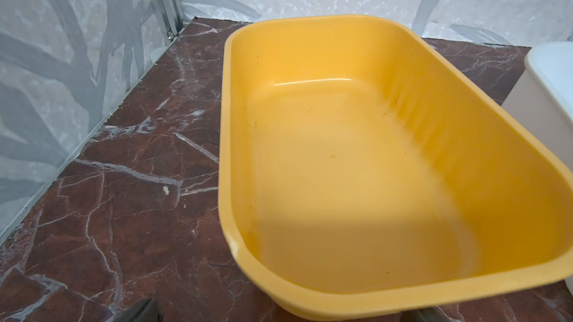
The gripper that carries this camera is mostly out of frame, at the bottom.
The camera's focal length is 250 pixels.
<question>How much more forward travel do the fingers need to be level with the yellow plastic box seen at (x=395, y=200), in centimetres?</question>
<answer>approx. 10.0 centimetres</answer>
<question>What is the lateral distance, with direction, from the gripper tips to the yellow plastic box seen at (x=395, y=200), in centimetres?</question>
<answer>right 9.0 centimetres</answer>
